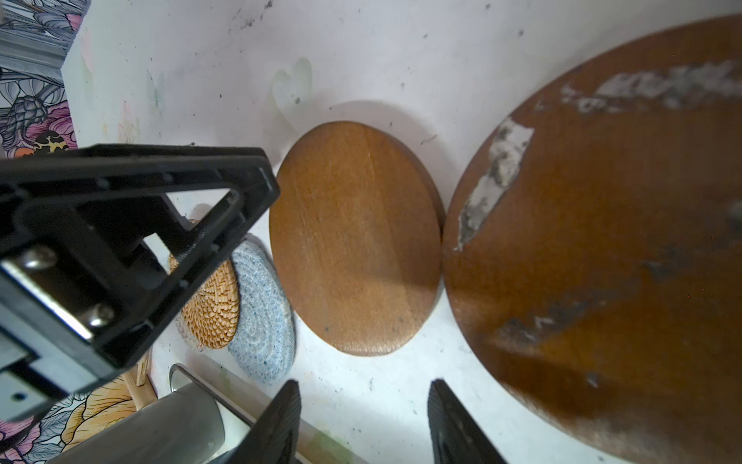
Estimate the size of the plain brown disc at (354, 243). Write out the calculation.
Actual size ≈ 10.7 cm
Endpoints: (347, 353), (363, 124)
Apparent size = √((363 − 347)² + (353 − 124)²) = 230 px
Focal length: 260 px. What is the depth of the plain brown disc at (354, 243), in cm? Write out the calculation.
Distance = focal length × actual size ÷ apparent size = 260 × 10.7 ÷ 230 = 12.1 cm
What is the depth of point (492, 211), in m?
0.09
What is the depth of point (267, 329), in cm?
19.3
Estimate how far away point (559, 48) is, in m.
0.08
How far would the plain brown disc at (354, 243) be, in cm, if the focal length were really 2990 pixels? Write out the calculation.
Distance = focal length × actual size ÷ apparent size = 2990 × 10.7 ÷ 230 = 139.1 cm
